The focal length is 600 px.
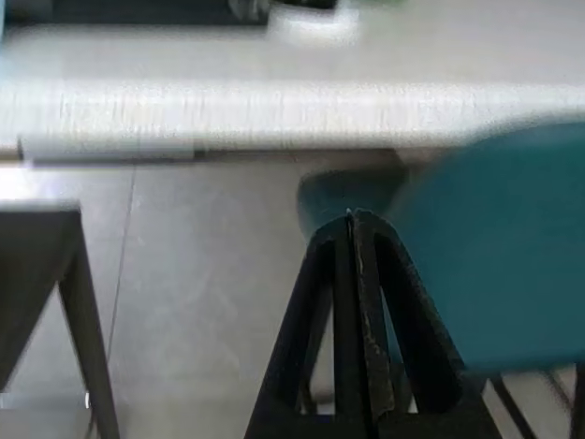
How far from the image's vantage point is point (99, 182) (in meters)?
2.145

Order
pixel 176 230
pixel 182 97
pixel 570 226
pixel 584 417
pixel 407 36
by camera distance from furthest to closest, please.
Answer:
pixel 176 230
pixel 584 417
pixel 407 36
pixel 570 226
pixel 182 97

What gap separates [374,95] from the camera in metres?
0.461

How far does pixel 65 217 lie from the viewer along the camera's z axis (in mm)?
827

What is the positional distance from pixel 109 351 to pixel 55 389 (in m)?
0.156

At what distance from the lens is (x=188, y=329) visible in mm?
1514

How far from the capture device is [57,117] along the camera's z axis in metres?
0.431

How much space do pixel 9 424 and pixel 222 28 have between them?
1.021 m

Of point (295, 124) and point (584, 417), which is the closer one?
point (295, 124)

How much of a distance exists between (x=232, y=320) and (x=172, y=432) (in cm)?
37.5

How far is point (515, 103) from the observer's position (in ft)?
1.574

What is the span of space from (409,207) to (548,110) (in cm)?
13.5

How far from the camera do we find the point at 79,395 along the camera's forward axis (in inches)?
51.43

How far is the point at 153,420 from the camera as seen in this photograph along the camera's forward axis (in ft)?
4.135

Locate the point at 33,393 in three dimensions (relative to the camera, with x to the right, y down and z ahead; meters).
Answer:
(-0.562, 0.379, 1.305)

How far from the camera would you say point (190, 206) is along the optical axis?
2.028 meters

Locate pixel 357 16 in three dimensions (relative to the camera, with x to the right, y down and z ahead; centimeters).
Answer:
(7.0, -21.6, 66.1)

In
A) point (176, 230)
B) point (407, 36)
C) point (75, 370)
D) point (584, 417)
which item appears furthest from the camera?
point (176, 230)

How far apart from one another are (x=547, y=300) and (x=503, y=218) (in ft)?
0.421

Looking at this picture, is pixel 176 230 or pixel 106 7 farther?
pixel 176 230

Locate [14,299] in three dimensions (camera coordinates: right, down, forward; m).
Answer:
(-0.307, 0.089, 0.672)

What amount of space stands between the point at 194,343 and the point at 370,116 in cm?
111.1

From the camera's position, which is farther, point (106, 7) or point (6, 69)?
point (106, 7)
